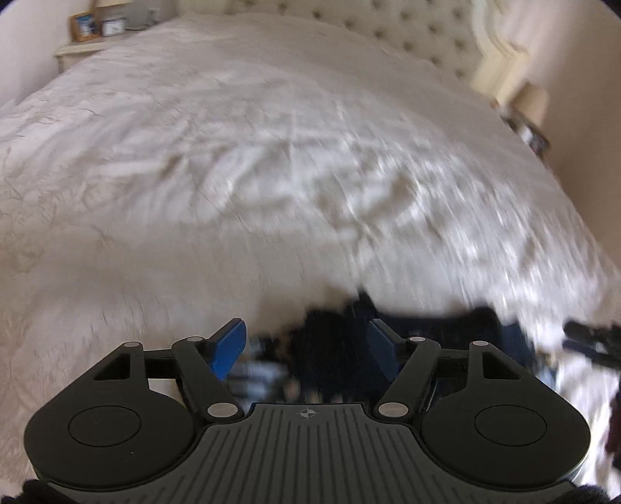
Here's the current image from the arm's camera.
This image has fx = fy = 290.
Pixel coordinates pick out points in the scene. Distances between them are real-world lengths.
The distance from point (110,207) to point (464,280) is 16.1 in.
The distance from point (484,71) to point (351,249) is 63.0 in.
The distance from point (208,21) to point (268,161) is 39.0 in.
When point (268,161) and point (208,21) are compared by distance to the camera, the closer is point (268,161).
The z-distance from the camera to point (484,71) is 43.9 in.
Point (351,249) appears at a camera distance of 11.9 in.
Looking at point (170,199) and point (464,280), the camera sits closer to point (170,199).
